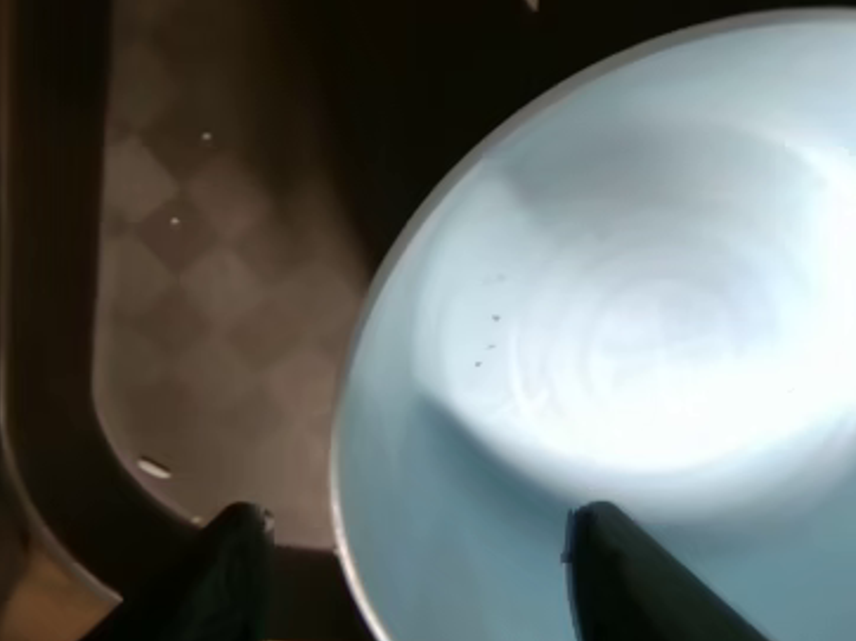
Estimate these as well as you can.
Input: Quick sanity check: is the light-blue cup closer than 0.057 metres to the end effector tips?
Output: No
